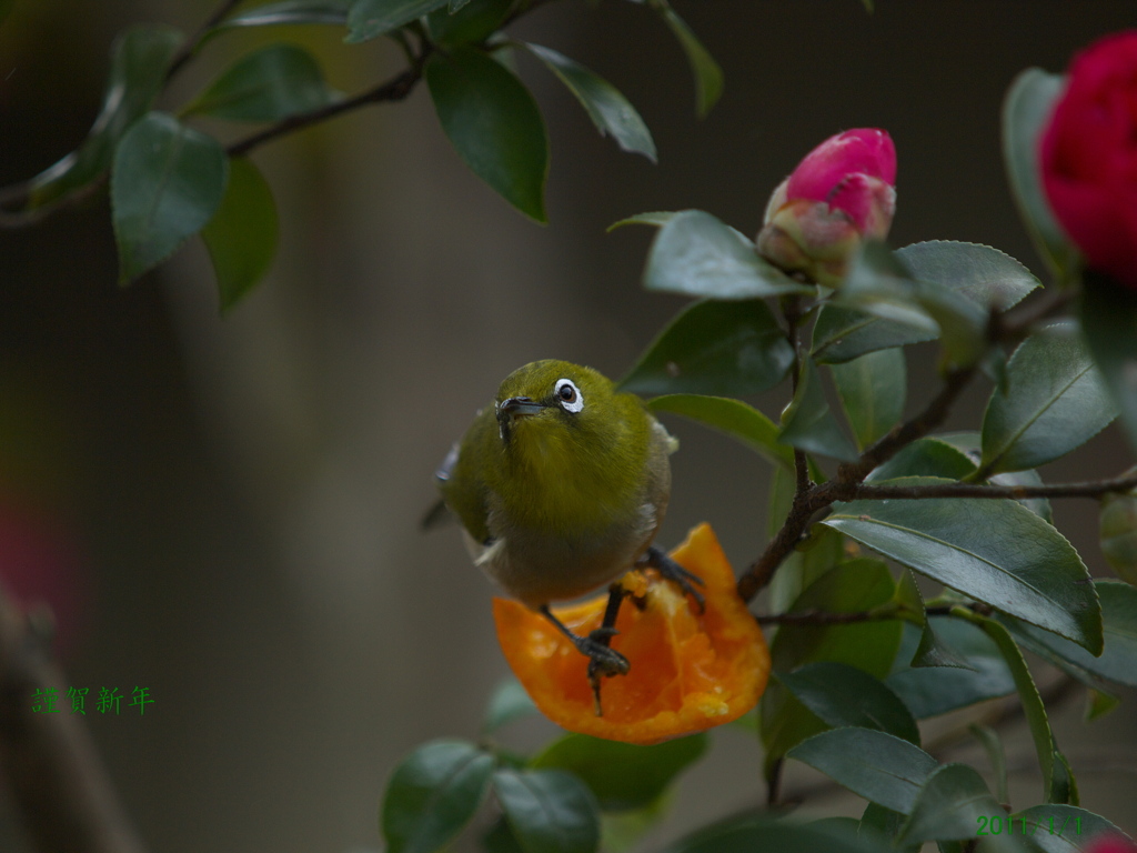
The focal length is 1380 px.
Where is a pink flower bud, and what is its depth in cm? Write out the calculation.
Pixel: (832, 204)
Edge pixels: (783, 269), (887, 133)
Size in the image = √((887 - 783)² + (269 - 133)²) = 171 px
Actual size ≈ 3.3 cm
Depth = focal length × actual size / size in the image = 1380 × 3.3 / 171 = 26.6 cm
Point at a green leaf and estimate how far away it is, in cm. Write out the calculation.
Pixel: (984, 557)
Edge pixels: (836, 504), (1099, 609)
Size in the image = √((1099 - 836)² + (609 - 504)²) = 283 px
Actual size ≈ 5.9 cm
Depth = focal length × actual size / size in the image = 1380 × 5.9 / 283 = 28.8 cm
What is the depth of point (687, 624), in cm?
35.2
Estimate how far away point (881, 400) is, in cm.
33.3
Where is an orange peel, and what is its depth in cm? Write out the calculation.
Pixel: (655, 650)
Edge pixels: (514, 672), (764, 638)
Size in the image = √((764 - 514)² + (672 - 638)²) = 252 px
Actual size ≈ 6.4 cm
Depth = focal length × actual size / size in the image = 1380 × 6.4 / 252 = 35.0 cm
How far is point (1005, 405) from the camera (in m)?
0.292
